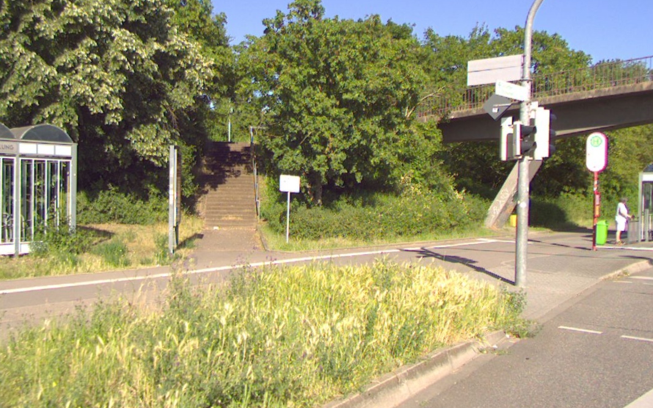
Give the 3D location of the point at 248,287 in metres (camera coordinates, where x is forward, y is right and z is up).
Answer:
(7.19, -0.93, -0.96)

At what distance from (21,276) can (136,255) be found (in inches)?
130

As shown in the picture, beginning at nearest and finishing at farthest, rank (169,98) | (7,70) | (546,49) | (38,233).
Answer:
1. (38,233)
2. (7,70)
3. (169,98)
4. (546,49)

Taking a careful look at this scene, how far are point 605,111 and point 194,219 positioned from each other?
55.7ft

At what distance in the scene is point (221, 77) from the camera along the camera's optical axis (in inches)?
983

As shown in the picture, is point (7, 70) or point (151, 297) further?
point (7, 70)

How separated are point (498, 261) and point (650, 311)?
572cm

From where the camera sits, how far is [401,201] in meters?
21.9

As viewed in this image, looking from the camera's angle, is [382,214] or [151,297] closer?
[151,297]

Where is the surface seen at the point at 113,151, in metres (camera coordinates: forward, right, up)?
(19.07, -6.98, 1.68)

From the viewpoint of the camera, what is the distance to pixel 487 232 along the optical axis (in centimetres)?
2574

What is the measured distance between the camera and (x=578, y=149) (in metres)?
39.7

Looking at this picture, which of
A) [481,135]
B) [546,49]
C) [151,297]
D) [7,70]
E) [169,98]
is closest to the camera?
[151,297]

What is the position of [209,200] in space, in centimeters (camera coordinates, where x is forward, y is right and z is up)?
(2477, -487, 16)

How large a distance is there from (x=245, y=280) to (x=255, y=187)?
1967cm

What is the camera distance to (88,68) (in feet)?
53.1

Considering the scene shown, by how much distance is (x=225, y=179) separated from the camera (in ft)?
87.5

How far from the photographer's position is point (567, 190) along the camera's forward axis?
40117 mm

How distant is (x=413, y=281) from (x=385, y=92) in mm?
13430

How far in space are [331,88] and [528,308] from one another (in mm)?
12420

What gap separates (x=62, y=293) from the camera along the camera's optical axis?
893 centimetres

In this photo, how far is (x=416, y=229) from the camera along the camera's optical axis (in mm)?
22181

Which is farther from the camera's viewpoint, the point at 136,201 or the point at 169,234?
the point at 136,201
